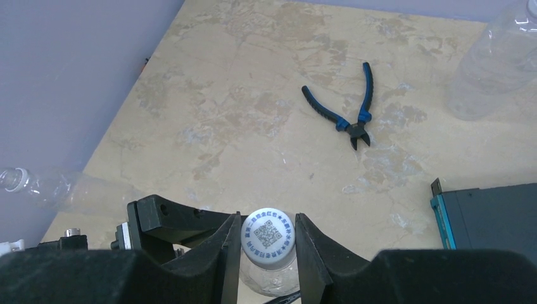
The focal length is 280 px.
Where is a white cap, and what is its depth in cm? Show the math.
Pixel: (267, 232)
Endpoints: (267, 207), (268, 269)
Apparent span = √((268 - 267)² + (269 - 207)²) = 62 px
True span ≈ 2.9 cm
Distance = focal length · true span / apparent span = 280 · 2.9 / 62 = 13.1 cm
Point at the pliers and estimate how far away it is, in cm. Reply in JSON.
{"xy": [354, 129], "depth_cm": 42.3}
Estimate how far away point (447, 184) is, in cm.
37.4
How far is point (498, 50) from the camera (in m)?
0.273
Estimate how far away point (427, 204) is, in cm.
37.4
